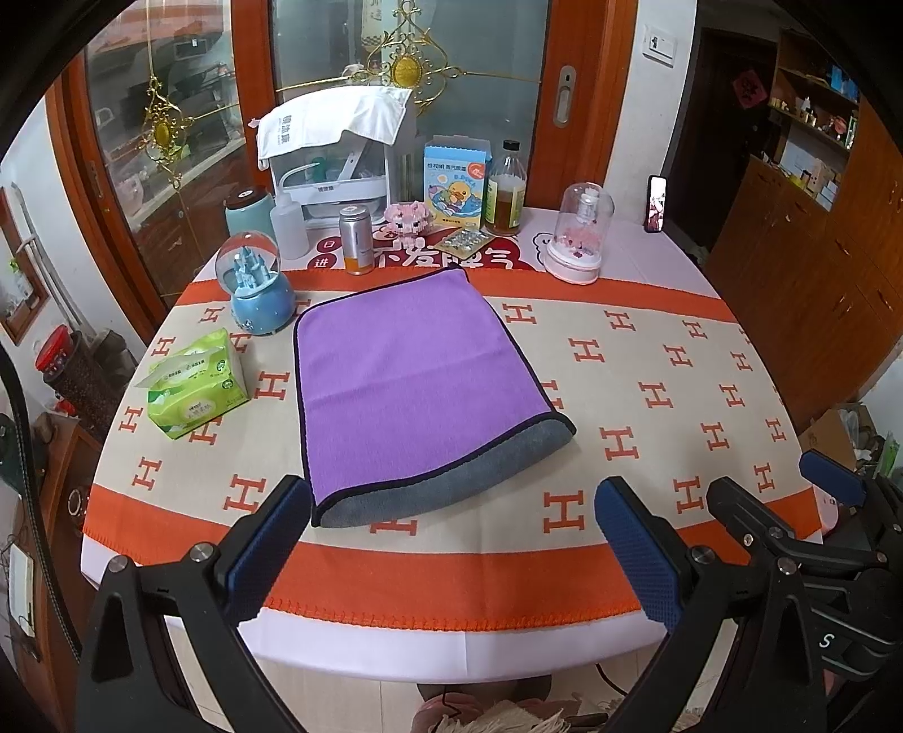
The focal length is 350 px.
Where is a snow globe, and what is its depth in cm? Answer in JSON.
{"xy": [257, 293], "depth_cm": 41.9}
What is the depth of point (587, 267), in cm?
54.2
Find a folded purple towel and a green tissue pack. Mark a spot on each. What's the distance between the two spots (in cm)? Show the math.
Folded purple towel: pixel (415, 378), depth ≈ 42.5 cm
Green tissue pack: pixel (195, 389), depth ≈ 33.4 cm
Gap in the image plane ≈ 26.1 cm
Depth gap = 42.5 - 33.4 = 9.1 cm
Distance = √(gap in the image plane² + depth gap²) = √(26.1² + 9.1²) = 27.6 cm
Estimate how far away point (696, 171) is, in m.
2.079
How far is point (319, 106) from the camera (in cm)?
45.7
